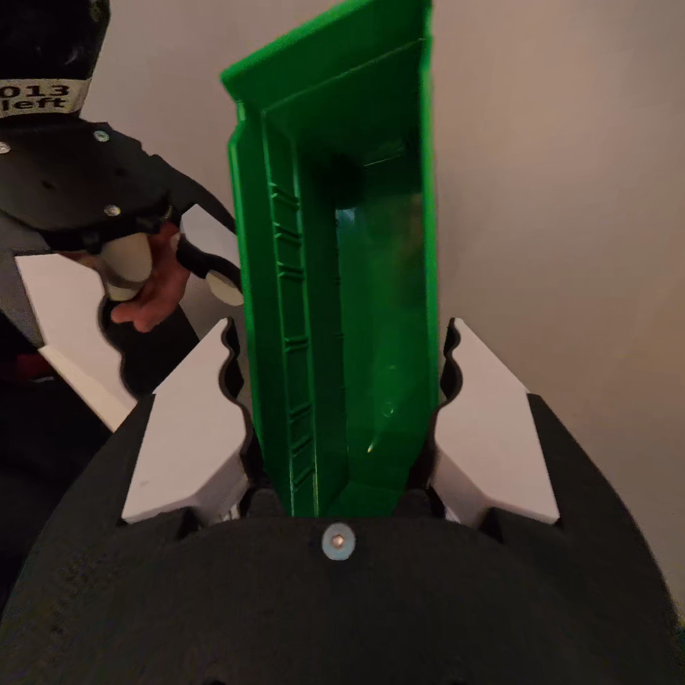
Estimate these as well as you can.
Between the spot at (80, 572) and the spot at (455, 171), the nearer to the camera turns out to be the spot at (80, 572).
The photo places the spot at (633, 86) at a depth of 16 cm.
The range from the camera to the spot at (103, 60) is 34 cm.
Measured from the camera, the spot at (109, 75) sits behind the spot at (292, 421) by 16 cm.
